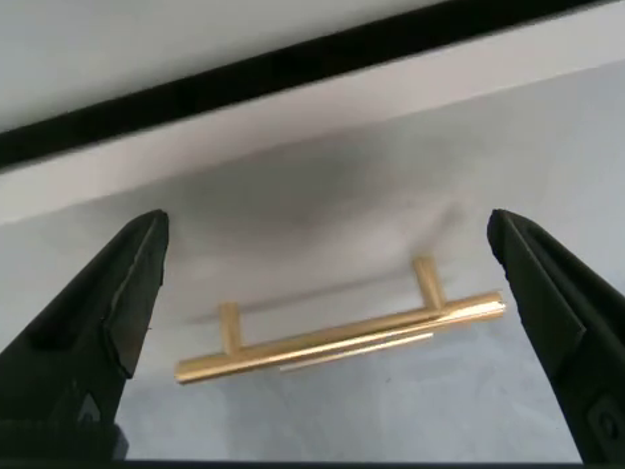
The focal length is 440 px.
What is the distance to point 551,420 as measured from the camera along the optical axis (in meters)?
0.548

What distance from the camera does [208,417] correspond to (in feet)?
2.068

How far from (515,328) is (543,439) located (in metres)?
0.136

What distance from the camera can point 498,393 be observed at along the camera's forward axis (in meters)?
0.571

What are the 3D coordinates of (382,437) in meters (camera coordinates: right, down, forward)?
(0.093, 0.272, 0.583)

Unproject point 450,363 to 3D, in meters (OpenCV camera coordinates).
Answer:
(0.187, 0.175, 0.595)

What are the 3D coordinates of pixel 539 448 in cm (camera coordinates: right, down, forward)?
(28.1, 26.5, 54.3)

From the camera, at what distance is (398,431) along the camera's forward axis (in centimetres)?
58.2

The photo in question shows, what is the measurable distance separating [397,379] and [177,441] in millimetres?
335

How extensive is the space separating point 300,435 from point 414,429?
0.156 m

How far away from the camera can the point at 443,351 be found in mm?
602

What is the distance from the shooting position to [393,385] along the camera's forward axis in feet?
1.974

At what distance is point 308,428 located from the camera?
607mm

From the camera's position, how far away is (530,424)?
0.552 metres

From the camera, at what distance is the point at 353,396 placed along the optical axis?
60.8 centimetres
